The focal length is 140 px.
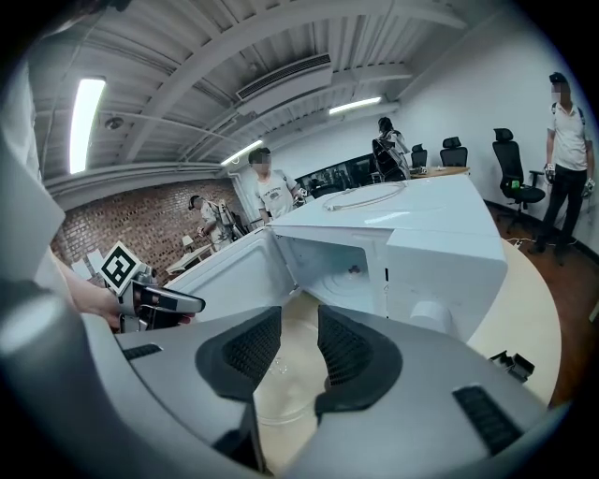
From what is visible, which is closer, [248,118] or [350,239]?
[350,239]

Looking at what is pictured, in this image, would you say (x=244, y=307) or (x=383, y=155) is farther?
(x=383, y=155)

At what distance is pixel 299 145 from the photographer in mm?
3662

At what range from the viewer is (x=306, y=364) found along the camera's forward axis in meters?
0.243

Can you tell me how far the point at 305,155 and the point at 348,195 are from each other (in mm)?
4133

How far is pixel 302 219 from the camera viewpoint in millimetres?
295

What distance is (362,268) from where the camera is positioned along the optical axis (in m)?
0.395

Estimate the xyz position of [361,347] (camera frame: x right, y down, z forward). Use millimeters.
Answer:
(35, 62, 63)

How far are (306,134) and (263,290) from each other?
161.81 inches

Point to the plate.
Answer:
[285,392]

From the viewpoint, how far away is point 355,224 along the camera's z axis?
0.172 metres

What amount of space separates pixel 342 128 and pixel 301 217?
172.15 inches

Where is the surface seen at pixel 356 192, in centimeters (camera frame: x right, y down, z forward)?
(14.8, -11.7, 33.8)

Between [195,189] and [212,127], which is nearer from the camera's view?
[212,127]

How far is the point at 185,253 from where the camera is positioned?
2.603 metres

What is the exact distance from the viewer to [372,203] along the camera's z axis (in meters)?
0.212

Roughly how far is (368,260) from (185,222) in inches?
147.15

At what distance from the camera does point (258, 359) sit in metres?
0.067
